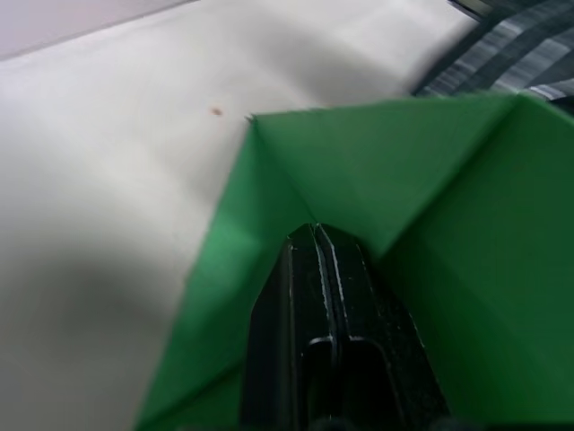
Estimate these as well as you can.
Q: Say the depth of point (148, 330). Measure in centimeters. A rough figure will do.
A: Roughly 8 cm.
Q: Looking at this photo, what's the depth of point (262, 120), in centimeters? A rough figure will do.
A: About 11 cm.
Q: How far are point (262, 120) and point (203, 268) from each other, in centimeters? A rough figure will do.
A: About 5 cm, straight-line.
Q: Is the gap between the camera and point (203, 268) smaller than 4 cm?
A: No
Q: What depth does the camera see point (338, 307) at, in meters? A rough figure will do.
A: The camera is 0.06 m from point (338, 307).
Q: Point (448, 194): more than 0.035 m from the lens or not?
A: Yes
